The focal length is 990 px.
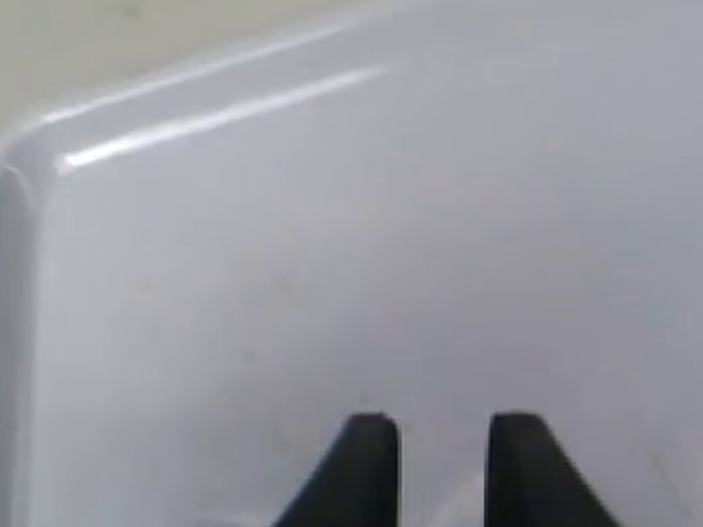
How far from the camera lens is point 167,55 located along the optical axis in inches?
11.43

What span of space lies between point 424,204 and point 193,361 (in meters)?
0.075

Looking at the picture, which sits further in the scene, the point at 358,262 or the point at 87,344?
the point at 87,344

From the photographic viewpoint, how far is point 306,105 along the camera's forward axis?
256 mm

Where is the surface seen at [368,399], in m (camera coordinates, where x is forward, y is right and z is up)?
(0.230, 0.004, -0.031)

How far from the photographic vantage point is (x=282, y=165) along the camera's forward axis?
0.257 m

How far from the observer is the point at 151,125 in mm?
283

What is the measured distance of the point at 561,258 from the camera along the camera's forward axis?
211mm

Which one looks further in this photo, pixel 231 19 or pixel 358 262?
pixel 231 19

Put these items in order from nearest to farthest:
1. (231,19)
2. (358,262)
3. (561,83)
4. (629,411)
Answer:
(629,411) < (561,83) < (358,262) < (231,19)

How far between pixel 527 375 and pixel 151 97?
0.135 m

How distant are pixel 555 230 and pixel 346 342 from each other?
0.057 meters

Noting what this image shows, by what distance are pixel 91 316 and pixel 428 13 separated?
0.126 m

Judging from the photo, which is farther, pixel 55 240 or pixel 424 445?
pixel 55 240

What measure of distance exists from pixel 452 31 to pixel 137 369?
0.397 feet

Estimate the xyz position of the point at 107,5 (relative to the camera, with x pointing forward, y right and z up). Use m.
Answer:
(0.309, -0.074, 0.079)

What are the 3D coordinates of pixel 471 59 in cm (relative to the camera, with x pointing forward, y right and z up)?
(23.2, 2.8, 4.9)

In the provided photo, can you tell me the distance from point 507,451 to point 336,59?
0.540ft

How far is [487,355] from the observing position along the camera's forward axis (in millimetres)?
216

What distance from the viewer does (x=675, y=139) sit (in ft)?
0.662

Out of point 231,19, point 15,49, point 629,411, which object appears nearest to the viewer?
point 629,411

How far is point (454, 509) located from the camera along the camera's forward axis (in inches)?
8.40

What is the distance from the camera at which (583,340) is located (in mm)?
205
